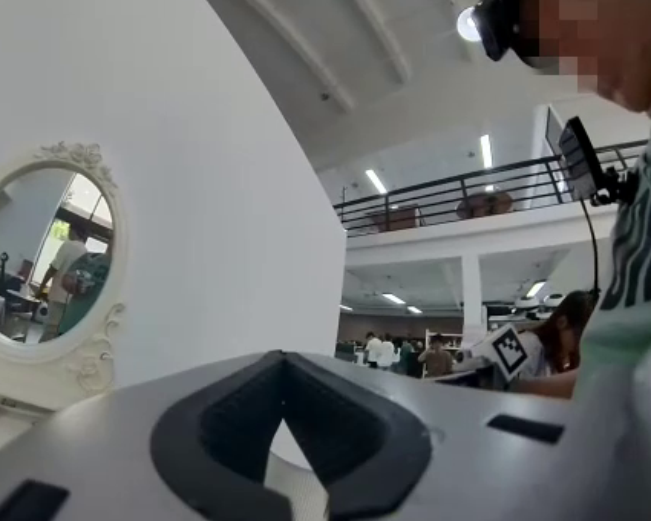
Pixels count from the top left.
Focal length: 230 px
What's the depth of the spot at pixel (484, 279) in this frame? A rough figure will do. Spell it out.
=> Three hundred ninety-one centimetres.
Depth reading at the spot at pixel (345, 178)? A rough figure will do. Spell it out.
=> Six hundred centimetres.
Along the viewing direction, how far away is the spot at pixel (486, 328)? A rough figure will do. Spell it out.
=> Two hundred fifty-eight centimetres.
